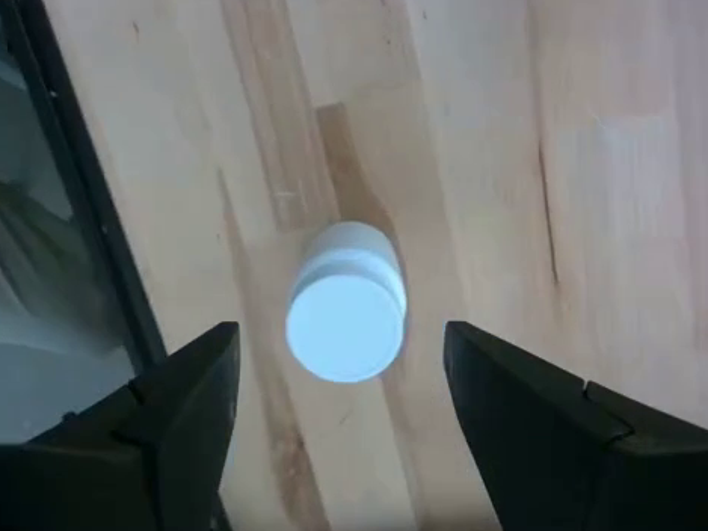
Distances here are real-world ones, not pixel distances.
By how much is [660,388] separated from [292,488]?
177 millimetres

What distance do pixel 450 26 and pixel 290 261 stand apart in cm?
11.3

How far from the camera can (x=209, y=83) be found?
19.5 centimetres

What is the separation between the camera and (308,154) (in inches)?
7.94

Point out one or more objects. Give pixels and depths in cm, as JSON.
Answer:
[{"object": "upright pill bottle", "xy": [344, 303], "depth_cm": 14.6}]

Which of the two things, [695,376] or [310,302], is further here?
[695,376]

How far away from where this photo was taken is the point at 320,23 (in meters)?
0.188

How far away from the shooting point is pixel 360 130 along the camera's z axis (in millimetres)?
199

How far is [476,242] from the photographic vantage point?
21.0cm

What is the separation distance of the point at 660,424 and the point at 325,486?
0.209 metres

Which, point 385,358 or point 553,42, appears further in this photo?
point 553,42

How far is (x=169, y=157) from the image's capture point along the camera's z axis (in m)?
0.203

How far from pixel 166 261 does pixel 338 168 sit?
8.9 centimetres

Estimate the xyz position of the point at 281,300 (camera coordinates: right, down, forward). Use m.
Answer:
(-0.033, 0.016, 0.220)

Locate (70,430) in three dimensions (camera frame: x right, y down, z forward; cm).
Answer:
(-3.5, 2.0, 5.7)

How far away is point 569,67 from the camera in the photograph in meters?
0.191

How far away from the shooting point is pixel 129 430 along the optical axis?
5.8 centimetres

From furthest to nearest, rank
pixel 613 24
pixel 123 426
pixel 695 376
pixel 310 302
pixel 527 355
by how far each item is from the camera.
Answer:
pixel 695 376 → pixel 613 24 → pixel 310 302 → pixel 527 355 → pixel 123 426
